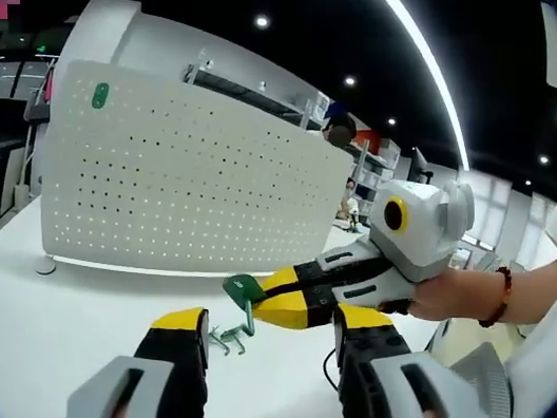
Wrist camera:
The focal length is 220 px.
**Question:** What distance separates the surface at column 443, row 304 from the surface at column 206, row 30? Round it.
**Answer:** 131in

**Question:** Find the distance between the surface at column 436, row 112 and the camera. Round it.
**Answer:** 117in

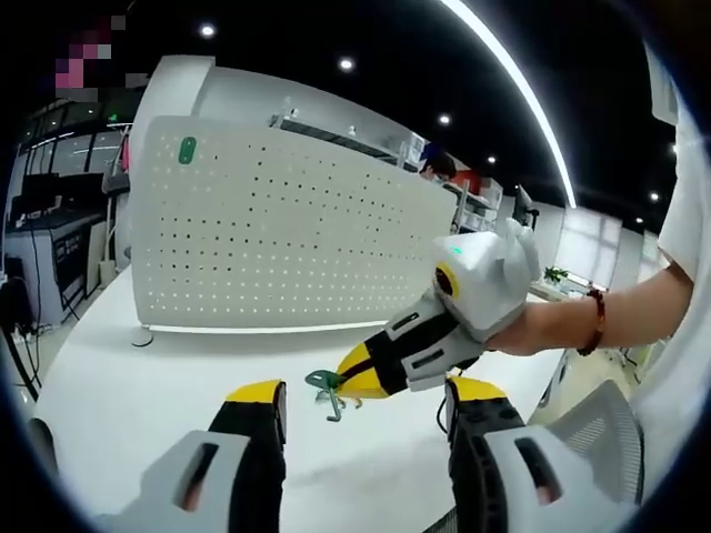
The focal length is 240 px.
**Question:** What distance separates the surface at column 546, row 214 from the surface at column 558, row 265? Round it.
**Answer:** 52in

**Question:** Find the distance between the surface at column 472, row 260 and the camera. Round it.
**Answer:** 5in

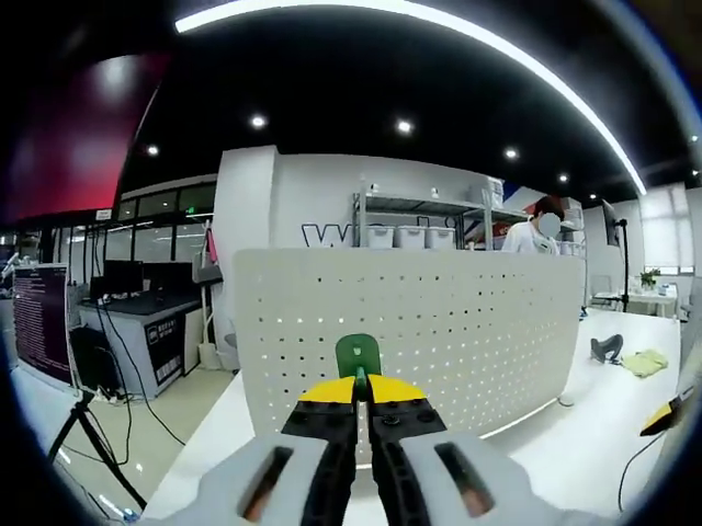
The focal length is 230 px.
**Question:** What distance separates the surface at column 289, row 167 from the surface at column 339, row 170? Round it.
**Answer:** 25in

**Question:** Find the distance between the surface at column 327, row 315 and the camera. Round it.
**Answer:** 11in

